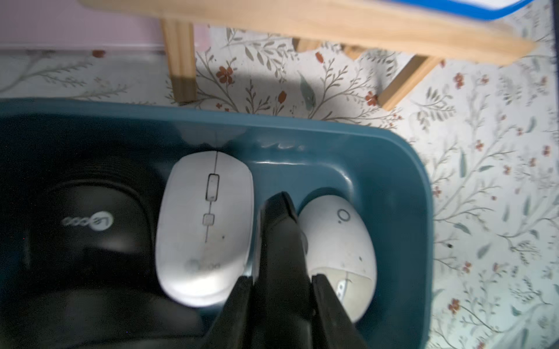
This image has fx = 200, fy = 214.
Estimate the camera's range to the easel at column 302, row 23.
approximately 8.0 cm
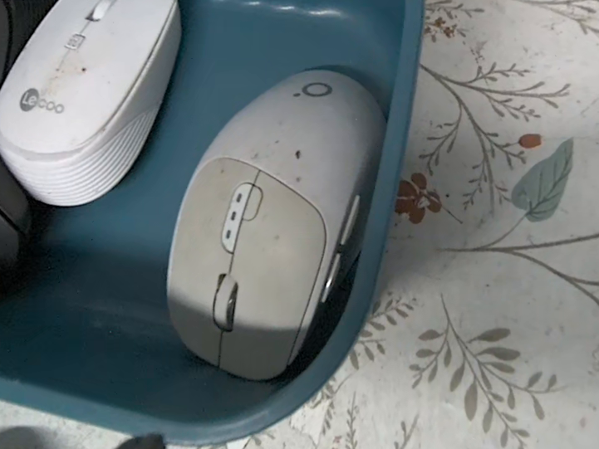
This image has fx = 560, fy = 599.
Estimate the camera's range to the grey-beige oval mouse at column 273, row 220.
approximately 18.6 cm
